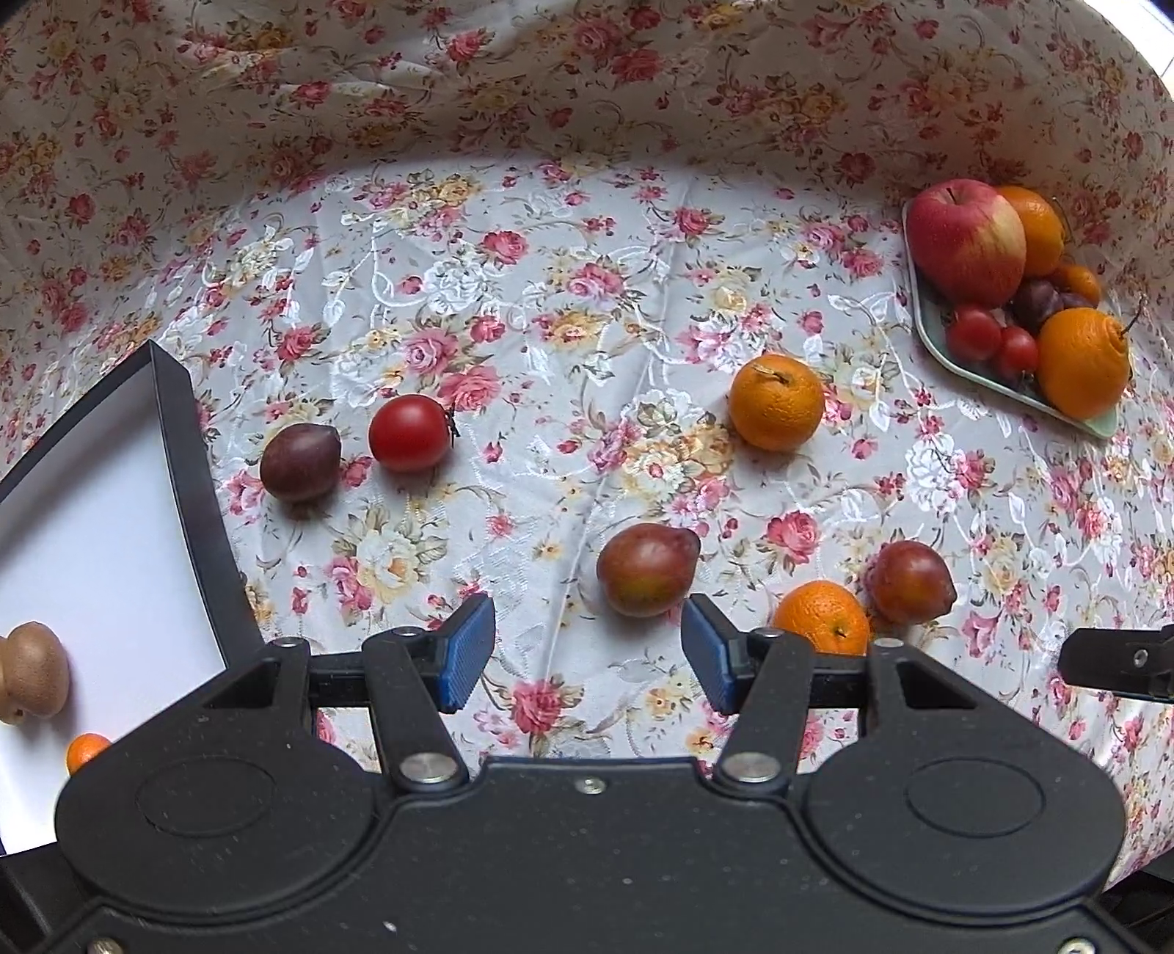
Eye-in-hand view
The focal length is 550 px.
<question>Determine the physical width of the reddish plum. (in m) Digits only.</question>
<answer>0.037</answer>
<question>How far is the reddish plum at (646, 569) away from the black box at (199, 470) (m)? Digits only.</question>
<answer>0.213</answer>
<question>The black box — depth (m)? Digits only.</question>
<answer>0.214</answer>
